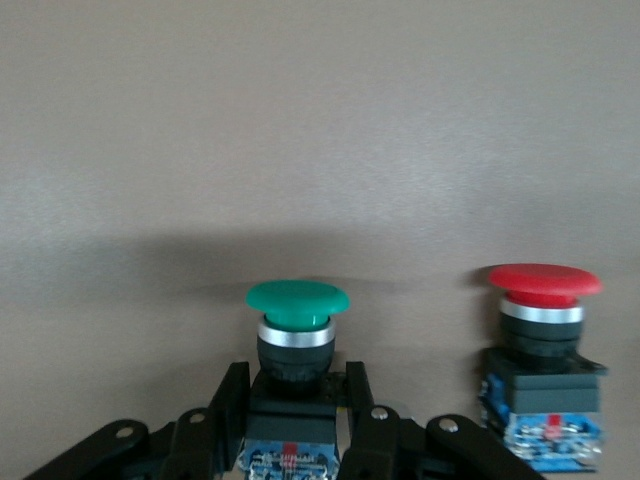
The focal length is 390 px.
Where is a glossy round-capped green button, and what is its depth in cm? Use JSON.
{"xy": [298, 305], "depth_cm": 13.5}
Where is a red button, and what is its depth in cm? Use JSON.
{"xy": [541, 285], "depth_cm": 14.1}
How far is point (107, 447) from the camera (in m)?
0.10
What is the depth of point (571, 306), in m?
0.14
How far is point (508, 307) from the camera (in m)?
0.15
